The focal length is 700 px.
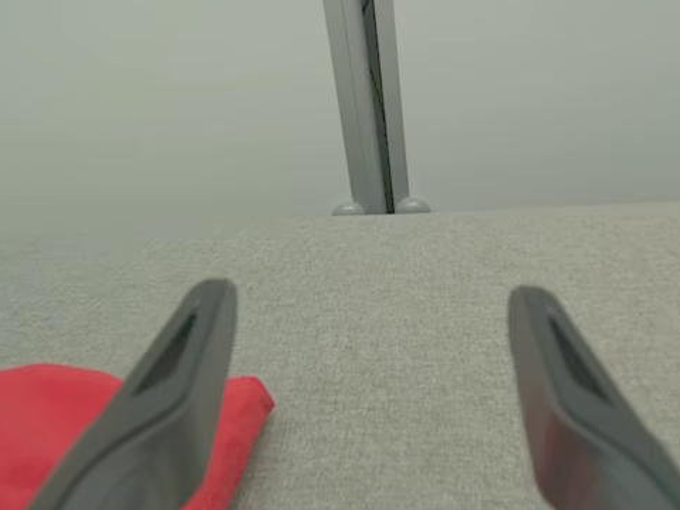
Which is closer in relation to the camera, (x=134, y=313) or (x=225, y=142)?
(x=134, y=313)

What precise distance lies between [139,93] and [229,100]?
9.5 centimetres

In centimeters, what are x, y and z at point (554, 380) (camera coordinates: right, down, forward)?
(2.6, 1.5, 8.5)

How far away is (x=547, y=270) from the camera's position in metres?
0.348

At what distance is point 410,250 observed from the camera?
15.47 inches

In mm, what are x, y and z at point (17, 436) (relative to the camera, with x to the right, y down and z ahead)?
(-102, 57, 223)

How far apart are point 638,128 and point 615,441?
2.129 ft

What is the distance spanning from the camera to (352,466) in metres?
0.245

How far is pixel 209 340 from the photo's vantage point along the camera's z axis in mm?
92

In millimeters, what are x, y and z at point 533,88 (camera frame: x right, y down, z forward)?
(184, -160, 657)

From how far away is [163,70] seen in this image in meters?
0.715

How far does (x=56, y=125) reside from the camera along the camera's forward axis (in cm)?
77.0

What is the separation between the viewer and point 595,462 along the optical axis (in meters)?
0.074

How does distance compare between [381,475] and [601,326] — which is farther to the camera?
[601,326]

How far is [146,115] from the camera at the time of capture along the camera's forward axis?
0.744 m

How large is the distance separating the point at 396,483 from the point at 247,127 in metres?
0.549

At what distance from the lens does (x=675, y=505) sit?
68mm

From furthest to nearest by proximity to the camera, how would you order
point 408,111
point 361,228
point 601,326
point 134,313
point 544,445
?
point 408,111
point 361,228
point 134,313
point 601,326
point 544,445

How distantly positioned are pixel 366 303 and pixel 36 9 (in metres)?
0.557

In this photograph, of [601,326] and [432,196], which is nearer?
[601,326]

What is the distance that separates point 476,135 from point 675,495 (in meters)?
0.648

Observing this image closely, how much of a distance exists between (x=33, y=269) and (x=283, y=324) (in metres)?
0.194

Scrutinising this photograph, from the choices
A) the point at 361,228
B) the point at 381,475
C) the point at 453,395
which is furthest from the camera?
the point at 361,228
